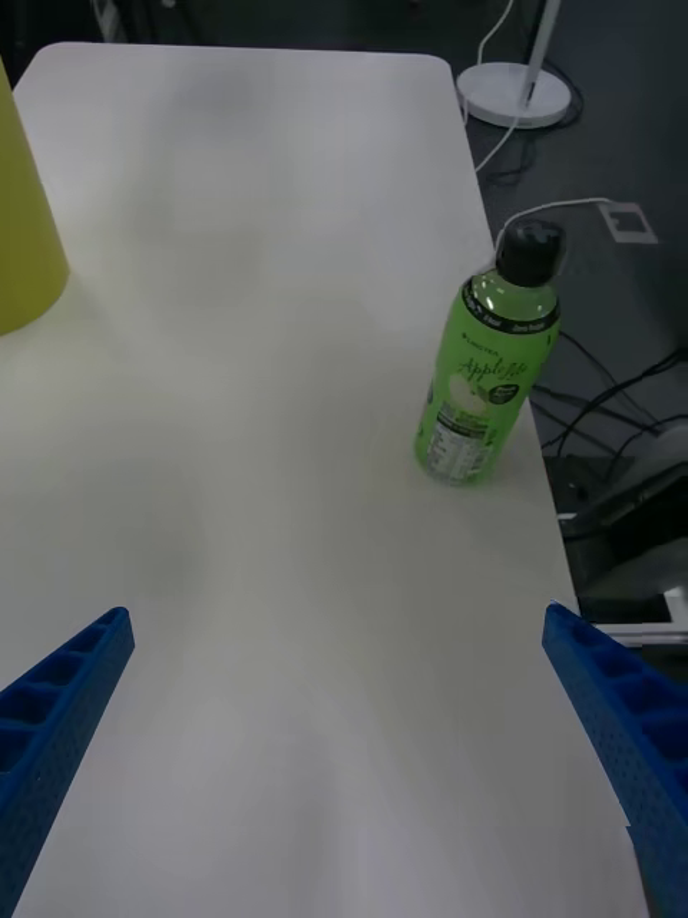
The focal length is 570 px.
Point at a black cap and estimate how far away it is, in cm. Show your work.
Pixel: (523, 253)
Edge pixels: (519, 284), (540, 222)
Apparent size = √((540 − 519)² + (284 − 222)²) = 65 px
Physical size ≈ 3.1 cm
Depth = focal length × physical size / apparent size = 570 × 3.1 / 65 = 27.2 cm
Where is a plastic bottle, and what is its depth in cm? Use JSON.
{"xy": [500, 333], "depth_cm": 30.5}
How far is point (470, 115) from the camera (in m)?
2.210
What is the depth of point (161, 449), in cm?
44.8
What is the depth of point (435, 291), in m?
0.559
